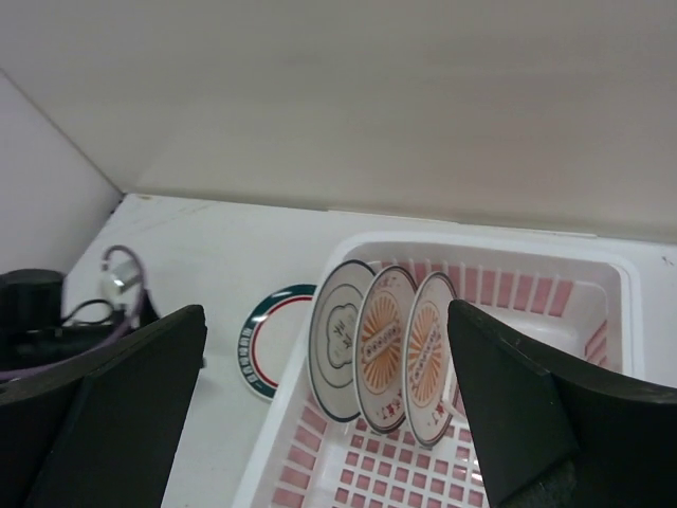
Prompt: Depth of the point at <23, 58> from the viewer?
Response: 66.3cm

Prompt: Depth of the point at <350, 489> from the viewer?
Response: 46.5cm

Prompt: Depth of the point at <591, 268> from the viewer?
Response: 41.9cm

